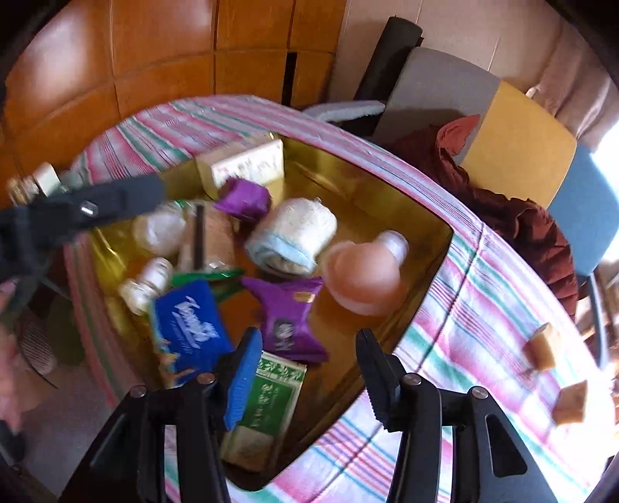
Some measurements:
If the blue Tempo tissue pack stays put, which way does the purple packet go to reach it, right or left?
left

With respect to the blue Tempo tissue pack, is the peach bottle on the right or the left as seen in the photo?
right

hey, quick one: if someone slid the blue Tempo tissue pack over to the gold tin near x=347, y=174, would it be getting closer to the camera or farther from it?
farther

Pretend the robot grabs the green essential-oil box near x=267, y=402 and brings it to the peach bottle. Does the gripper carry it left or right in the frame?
right

